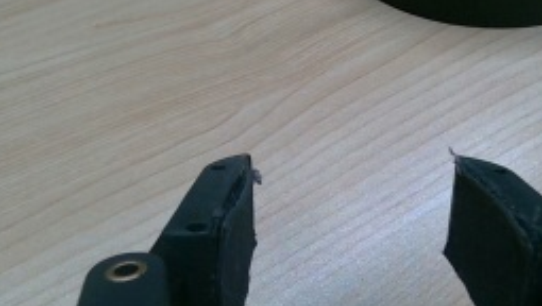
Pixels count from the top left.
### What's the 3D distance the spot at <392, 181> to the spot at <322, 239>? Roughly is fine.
3 cm

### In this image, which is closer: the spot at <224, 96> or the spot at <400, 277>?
The spot at <400, 277>

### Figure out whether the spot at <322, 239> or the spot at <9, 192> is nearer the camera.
The spot at <322, 239>

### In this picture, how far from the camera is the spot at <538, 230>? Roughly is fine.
7 cm

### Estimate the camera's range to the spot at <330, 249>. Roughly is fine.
14 cm

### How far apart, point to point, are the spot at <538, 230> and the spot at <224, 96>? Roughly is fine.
14 cm

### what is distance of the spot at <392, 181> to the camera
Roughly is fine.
16 cm

